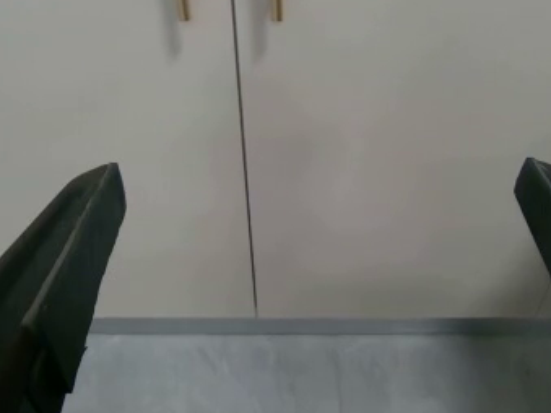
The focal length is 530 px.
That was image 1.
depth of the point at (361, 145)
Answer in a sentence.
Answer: The z-distance from the camera to the point at (361, 145) is 566 mm.
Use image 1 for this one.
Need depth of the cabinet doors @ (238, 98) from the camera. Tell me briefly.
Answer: The camera depth at the cabinet doors @ (238, 98) is 529 mm.
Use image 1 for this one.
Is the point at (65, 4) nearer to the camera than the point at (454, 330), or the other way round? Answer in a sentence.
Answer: Comparing how far the point at (454, 330) and the point at (65, 4) are from the camera, the nearer is the point at (65, 4).
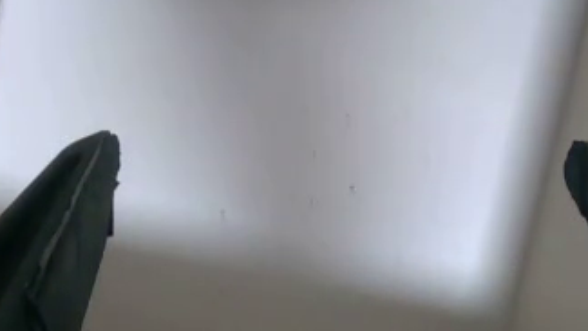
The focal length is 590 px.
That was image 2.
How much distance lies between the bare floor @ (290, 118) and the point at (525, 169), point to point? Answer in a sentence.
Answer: The straight-line distance between the bare floor @ (290, 118) and the point at (525, 169) is 140 mm.
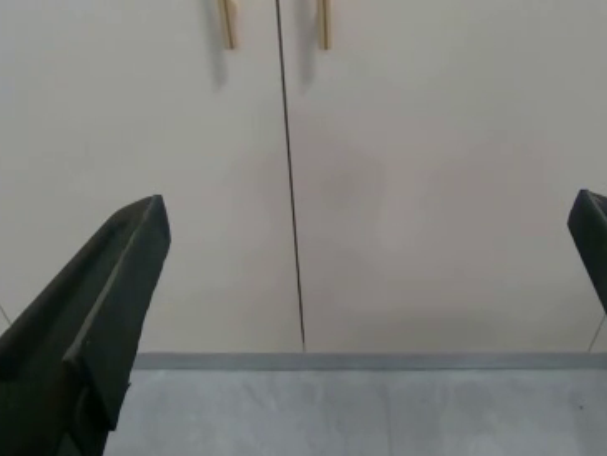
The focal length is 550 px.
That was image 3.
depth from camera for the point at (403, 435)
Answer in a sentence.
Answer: The z-distance from the camera to the point at (403, 435) is 761 mm.
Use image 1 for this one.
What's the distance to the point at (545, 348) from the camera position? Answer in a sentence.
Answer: The point at (545, 348) has a depth from the camera of 826 mm.
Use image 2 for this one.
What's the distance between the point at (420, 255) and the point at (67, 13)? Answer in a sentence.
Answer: Between the point at (420, 255) and the point at (67, 13), the distance is 245 mm.
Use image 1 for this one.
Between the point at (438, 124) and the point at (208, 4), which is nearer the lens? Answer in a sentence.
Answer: Measured from the camera, the closer of the point at (208, 4) and the point at (438, 124) is the point at (208, 4).
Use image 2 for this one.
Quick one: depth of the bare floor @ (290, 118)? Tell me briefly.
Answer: The depth of the bare floor @ (290, 118) is 344 mm.
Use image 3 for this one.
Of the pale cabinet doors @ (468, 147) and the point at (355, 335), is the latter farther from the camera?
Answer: Yes.
